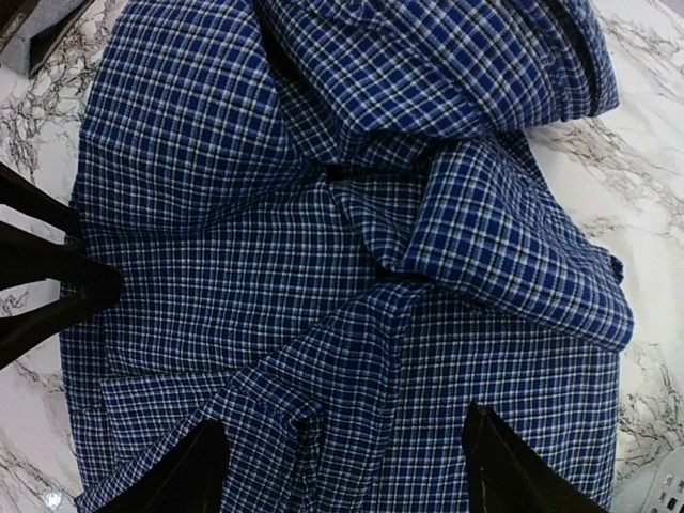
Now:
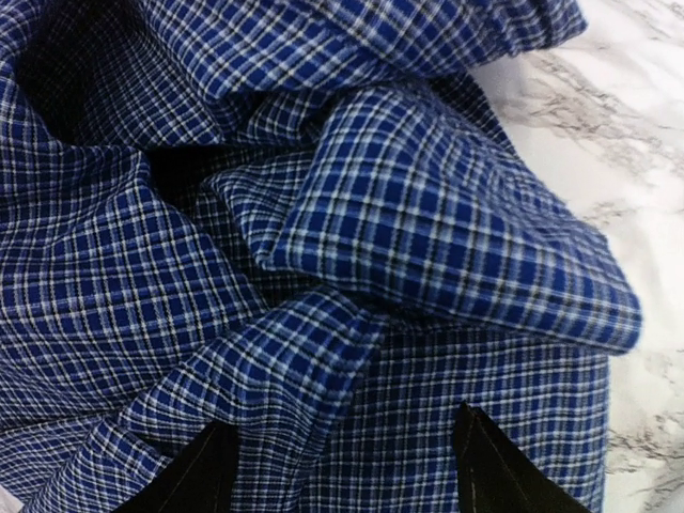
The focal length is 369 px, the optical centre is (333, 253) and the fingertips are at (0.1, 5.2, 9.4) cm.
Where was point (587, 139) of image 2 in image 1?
[594, 166]
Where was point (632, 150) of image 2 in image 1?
[628, 180]
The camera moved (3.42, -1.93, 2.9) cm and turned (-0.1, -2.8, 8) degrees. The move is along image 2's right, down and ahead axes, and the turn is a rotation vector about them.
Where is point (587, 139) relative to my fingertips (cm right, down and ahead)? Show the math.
Same point in image 1: (594, 166)
Lens distortion: too large to triangulate
Depth by eye ≈ 13.6 cm
Right of the camera ≈ 11.7 cm
Down from the camera ≈ -5.2 cm
From the fingertips = (right, down, depth) - fingertips = (11.7, -5.2, 13.6) - (0.1, 5.2, 9.4) = (11.6, -10.4, 4.2) cm
Between the fingers? no
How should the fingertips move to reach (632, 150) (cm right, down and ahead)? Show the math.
Same point in image 1: (628, 180)
Lens distortion: too large to triangulate
Depth by eye ≈ 13.1 cm
Right of the camera ≈ 14.3 cm
Down from the camera ≈ -4.9 cm
From the fingertips = (right, down, depth) - fingertips = (14.3, -4.9, 13.1) - (0.1, 5.2, 9.4) = (14.2, -10.1, 3.7) cm
Between the fingers? no
